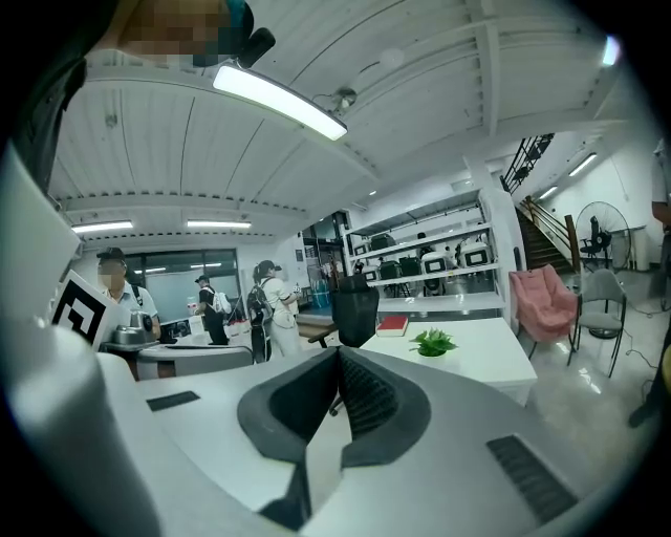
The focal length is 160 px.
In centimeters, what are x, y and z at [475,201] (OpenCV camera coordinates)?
(191.1, -95.4, 169.1)

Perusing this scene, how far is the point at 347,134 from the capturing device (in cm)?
167.4

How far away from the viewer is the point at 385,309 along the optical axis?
215.0 centimetres

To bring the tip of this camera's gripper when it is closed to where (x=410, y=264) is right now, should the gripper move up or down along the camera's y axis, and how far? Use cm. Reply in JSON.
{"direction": "up", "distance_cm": 13.2}

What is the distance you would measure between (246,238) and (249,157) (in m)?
3.244

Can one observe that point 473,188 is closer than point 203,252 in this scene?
Yes

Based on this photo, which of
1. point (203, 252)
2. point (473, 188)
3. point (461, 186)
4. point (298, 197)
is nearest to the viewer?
point (473, 188)

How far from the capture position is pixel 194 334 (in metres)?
2.754

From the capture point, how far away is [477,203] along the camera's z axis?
169.8 centimetres

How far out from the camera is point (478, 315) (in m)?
1.770

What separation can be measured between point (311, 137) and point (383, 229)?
173.5 centimetres

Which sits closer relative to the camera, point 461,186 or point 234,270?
point 234,270

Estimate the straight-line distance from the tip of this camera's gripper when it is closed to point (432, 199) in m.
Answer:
2.103

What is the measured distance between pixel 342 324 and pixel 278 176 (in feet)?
7.866

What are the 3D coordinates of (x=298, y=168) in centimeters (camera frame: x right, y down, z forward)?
(-60.5, -158.1, 217.2)

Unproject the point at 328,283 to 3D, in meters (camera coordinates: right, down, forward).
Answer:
(-0.309, 0.461, 5.562)

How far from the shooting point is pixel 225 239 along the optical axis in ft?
13.269

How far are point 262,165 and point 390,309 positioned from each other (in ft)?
9.025

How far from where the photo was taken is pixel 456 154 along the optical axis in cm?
173.1

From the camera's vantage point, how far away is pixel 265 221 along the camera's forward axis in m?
3.885

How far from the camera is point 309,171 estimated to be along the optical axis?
230.8 cm

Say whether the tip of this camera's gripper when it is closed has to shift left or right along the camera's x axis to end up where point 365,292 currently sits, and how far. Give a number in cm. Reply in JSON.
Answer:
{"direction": "right", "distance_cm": 27.2}

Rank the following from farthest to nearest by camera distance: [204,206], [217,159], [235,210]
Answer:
[235,210] → [204,206] → [217,159]

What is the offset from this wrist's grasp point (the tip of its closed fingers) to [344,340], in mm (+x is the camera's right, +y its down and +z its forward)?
(80, 681, 1488)

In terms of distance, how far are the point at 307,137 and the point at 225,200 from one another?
1958 millimetres

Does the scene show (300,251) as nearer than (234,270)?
No

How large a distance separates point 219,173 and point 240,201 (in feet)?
2.694
